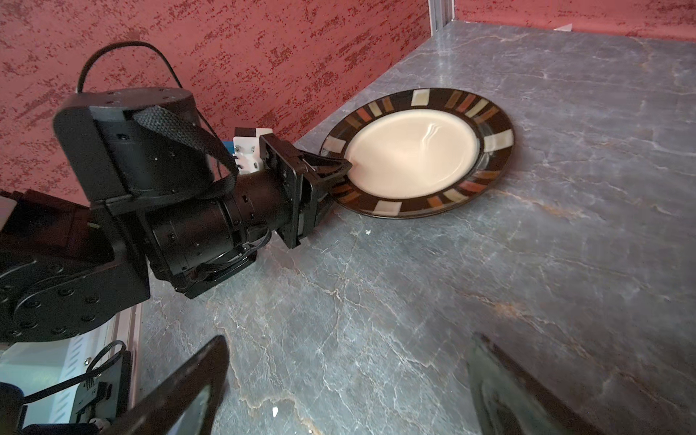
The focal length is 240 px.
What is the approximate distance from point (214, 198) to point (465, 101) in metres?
0.313

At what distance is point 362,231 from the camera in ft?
0.946

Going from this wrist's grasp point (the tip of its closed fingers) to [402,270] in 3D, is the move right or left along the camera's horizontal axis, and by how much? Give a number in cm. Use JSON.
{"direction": "right", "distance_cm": 6.0}

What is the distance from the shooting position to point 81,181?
0.464 ft

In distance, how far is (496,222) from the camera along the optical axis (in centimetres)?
23.6

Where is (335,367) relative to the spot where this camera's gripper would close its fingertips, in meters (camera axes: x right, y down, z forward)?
(-0.007, 0.080, 0.125)

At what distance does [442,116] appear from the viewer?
1.065ft

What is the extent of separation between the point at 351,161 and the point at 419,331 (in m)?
0.208

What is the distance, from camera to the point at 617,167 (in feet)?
0.729

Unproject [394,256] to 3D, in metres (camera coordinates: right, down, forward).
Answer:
(0.053, 0.044, 0.256)

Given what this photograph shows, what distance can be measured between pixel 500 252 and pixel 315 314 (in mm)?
186

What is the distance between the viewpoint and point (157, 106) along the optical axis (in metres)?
0.142

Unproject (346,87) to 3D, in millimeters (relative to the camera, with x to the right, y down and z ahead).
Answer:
(5, -241, 509)

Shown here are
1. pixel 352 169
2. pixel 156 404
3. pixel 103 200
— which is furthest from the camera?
pixel 352 169

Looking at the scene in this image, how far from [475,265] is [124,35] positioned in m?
0.492

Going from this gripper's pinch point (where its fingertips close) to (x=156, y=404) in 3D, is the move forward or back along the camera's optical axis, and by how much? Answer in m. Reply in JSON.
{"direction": "back", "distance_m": 0.029}

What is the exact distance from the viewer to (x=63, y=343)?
37.8cm

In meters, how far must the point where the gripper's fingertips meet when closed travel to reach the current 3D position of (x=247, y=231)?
0.145

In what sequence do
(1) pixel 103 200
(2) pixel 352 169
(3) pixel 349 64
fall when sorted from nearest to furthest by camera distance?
(1) pixel 103 200
(2) pixel 352 169
(3) pixel 349 64

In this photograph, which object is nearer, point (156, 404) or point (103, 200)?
point (156, 404)

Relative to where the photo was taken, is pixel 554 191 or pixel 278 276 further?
pixel 278 276

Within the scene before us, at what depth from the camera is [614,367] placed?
0.157 m

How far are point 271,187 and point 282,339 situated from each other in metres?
0.147

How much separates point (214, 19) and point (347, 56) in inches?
9.09

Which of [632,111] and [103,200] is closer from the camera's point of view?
[103,200]

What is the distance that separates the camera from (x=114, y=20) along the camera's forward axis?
0.307m

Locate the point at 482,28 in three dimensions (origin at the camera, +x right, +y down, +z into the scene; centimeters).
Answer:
(24.4, -30.1, 43.0)
